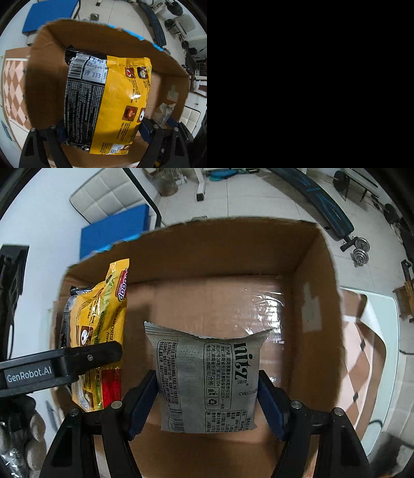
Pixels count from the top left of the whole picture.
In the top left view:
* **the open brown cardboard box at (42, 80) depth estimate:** 4.5 in
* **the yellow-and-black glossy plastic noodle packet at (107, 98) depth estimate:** 2.7 in
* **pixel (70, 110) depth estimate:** 2.6 in
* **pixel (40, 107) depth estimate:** 4.4 in
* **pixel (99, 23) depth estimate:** 2.6 in
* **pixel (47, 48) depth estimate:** 4.1 in
